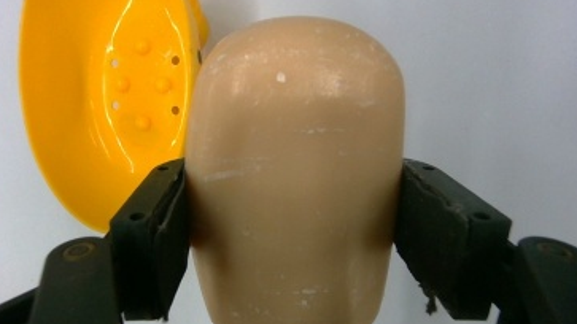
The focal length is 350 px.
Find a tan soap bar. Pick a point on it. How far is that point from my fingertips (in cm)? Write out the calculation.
Where the fingertips would meet: pixel (293, 180), depth ≈ 11.4 cm
Tan soap bar: pixel (298, 115), depth ≈ 7.5 cm
Forward = object depth - fingertip depth = 7.5 - 11.4 = -3.9 cm
Right of the fingertips ≈ -0.2 cm
Down from the fingertips ≈ -1.7 cm
Straight-line distance = √(forward² + right² + down²) = √((-3.9)² + (-0.2)² + (-1.7)²) = 4.3 cm
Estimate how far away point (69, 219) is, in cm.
20.9
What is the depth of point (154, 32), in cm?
16.1
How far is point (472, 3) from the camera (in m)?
0.164
